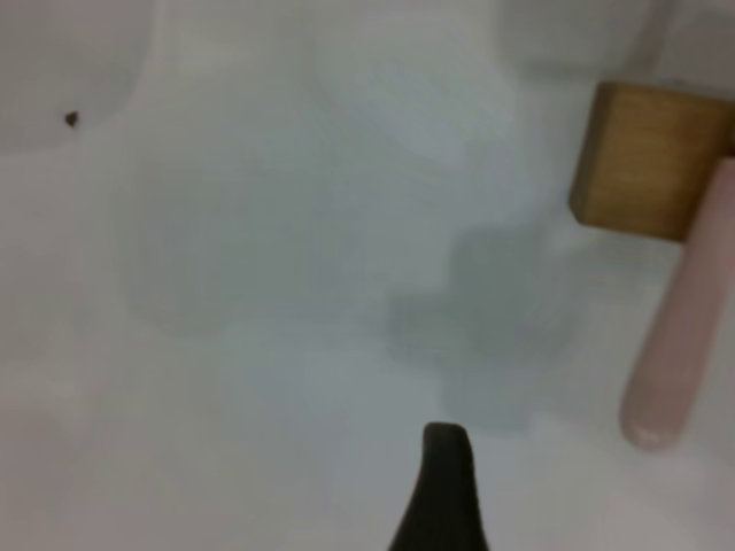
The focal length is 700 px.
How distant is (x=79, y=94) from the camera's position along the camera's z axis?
0.684ft

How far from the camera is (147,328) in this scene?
0.729 ft

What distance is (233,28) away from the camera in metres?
0.195

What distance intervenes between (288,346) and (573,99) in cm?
10.7

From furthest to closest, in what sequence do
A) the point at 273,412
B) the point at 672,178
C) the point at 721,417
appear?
the point at 273,412 → the point at 721,417 → the point at 672,178

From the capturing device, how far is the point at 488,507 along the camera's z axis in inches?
8.42

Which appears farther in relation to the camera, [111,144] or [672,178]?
[111,144]

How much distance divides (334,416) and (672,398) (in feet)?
0.335

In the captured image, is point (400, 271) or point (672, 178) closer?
point (672, 178)

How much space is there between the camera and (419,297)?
0.203 metres

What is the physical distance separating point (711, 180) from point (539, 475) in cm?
10.0

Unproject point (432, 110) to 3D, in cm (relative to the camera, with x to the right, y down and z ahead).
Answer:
(1.9, -4.6, 19.0)

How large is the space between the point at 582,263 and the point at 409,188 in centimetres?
5.2

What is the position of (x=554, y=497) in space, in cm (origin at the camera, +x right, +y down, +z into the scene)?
(5.7, 6.4, 20.9)

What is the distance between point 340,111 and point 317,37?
21 mm

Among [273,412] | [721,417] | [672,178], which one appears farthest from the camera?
[273,412]

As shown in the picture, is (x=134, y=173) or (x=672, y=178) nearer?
(x=672, y=178)

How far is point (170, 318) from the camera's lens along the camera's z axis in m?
0.220

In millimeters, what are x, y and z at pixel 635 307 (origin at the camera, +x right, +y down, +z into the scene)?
(75, 7, 192)

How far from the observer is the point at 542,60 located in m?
0.182

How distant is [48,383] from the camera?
234mm

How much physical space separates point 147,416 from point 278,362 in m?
0.050

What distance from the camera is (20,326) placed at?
9.09 inches
